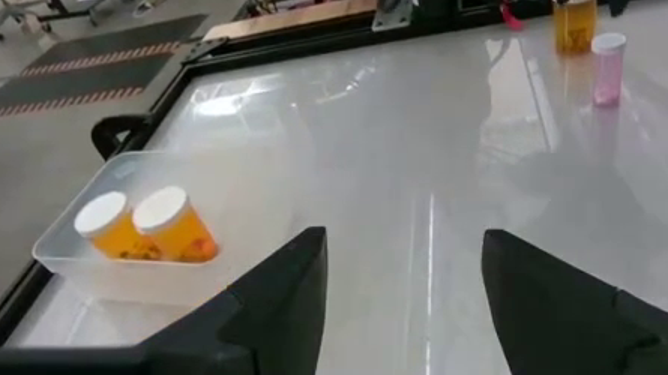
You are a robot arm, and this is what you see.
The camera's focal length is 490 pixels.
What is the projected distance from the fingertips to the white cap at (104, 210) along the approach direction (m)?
0.270 meters
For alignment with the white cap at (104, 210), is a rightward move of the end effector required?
no
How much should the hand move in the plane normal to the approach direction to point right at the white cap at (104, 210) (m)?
left by 0.228 meters, down by 0.120 meters
